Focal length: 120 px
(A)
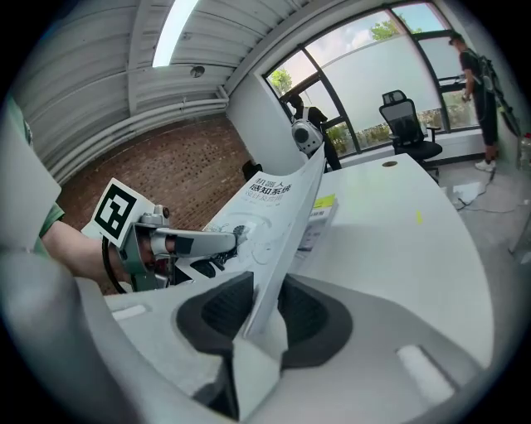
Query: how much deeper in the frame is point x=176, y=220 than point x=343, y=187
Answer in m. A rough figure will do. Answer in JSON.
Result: {"result_m": 1.3}
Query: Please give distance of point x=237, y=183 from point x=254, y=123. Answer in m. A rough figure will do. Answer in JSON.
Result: {"result_m": 1.3}
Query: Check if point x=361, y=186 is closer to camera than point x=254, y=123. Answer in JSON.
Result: {"result": true}
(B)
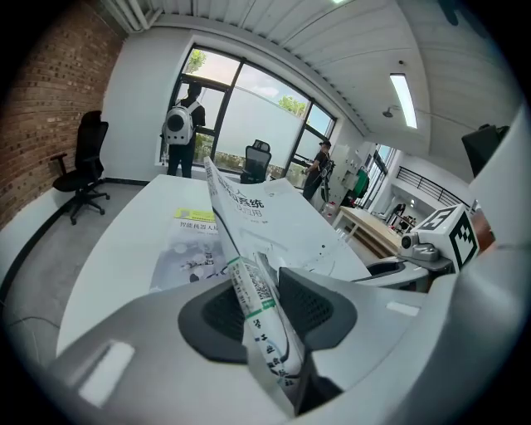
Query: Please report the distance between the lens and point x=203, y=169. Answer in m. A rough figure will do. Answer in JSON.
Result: {"result_m": 2.0}
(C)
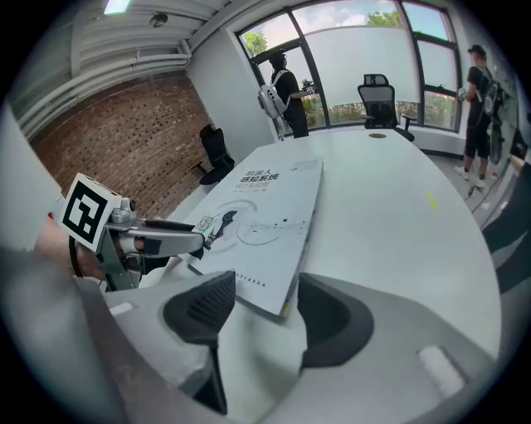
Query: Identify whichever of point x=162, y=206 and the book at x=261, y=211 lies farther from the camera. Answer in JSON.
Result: {"result": "point x=162, y=206"}
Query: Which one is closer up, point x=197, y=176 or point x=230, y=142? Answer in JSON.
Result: {"result": "point x=197, y=176"}
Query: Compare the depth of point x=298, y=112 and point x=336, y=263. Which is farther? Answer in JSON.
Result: {"result": "point x=298, y=112"}
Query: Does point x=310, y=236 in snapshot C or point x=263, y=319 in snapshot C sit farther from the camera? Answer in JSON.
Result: {"result": "point x=310, y=236 in snapshot C"}
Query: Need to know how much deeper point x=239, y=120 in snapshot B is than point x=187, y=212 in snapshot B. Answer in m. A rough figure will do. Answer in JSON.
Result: {"result_m": 1.7}
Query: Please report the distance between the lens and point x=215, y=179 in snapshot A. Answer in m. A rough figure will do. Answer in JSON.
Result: {"result_m": 2.1}
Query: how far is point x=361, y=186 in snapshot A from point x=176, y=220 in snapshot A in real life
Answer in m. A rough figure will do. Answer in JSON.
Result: {"result_m": 2.1}
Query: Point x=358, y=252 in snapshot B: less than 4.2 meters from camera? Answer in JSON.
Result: {"result": true}
